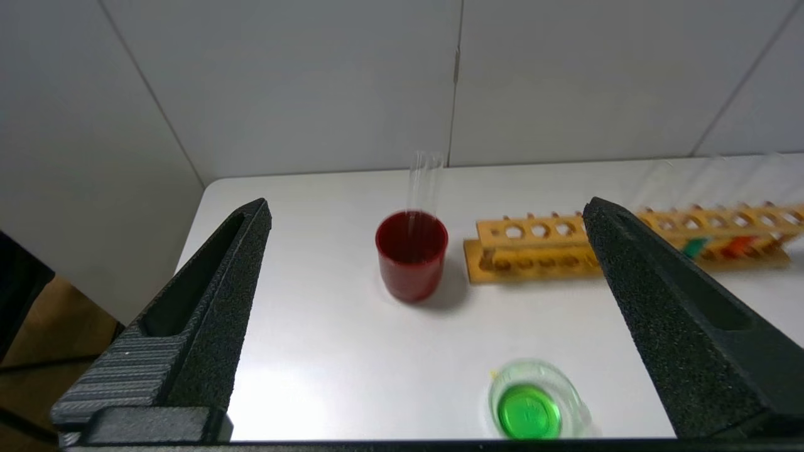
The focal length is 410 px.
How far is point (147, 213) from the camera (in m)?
0.74
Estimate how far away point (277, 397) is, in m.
0.45
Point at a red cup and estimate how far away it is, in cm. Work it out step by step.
Location: (411, 242)
Opposite edges: (411, 211), (411, 302)
Size in the image = 302 - 211 = 91 px
True size ≈ 11.0 cm
Depth = focal length * true size / size in the image = 410 * 11.0 / 91 = 49.6 cm
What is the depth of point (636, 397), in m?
0.43
